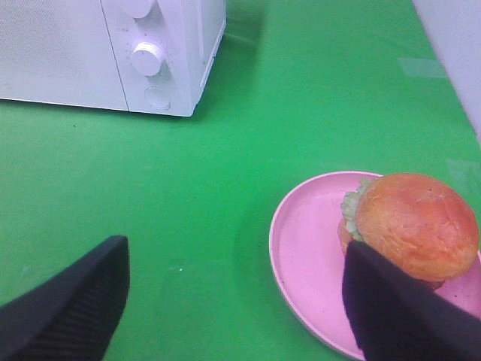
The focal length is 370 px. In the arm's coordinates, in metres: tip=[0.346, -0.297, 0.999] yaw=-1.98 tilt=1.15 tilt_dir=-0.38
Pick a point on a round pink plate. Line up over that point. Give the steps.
Round pink plate: at (308, 248)
Where the gripper would land: below the picture
Gap right in the picture: about 0.065 m
Gap up in the picture: about 0.156 m
Picture right, in the arm's axes = (cos(yaw), sin(yaw)) = (cos(-1.98), sin(-1.98)) = (-0.398, -0.917)
Picture up, in the arm's axes = (-sin(yaw), cos(yaw)) = (0.917, -0.398)
Move = gap right * picture right + gap up * picture up = 0.065 * (-0.398, -0.917) + 0.156 * (0.917, -0.398) = (0.117, -0.122) m
Target = tip + move = (0.346, -0.297) + (0.117, -0.122) = (0.463, -0.419) m
Length of the move = sqrt(0.117^2 + (-0.122)^2) = 0.169 m
Lined up to begin with (within 0.02 m)? 0.169 >= 0.02, so no
